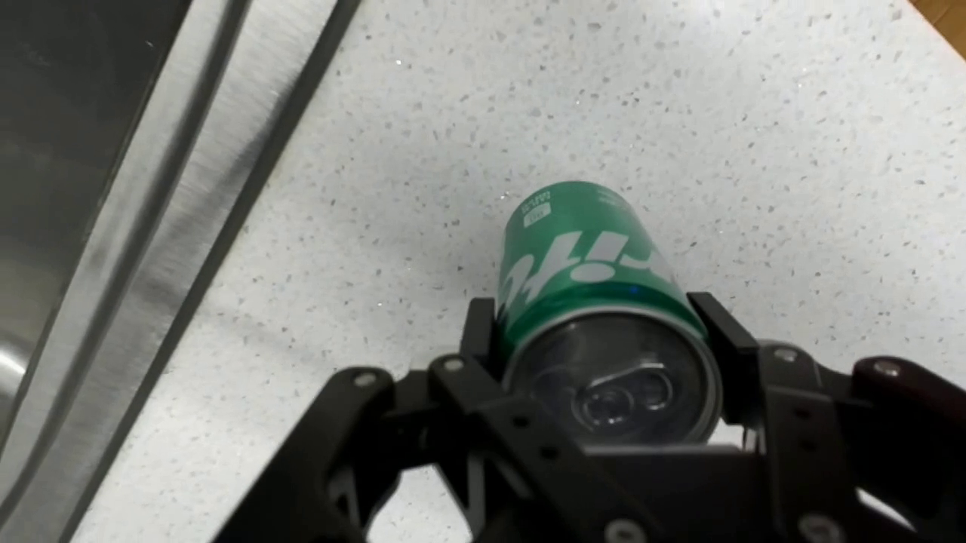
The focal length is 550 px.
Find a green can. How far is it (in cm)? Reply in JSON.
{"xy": [605, 351], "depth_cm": 13.0}
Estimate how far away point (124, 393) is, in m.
0.27
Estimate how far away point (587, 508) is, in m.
0.07
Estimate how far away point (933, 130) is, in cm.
23.4
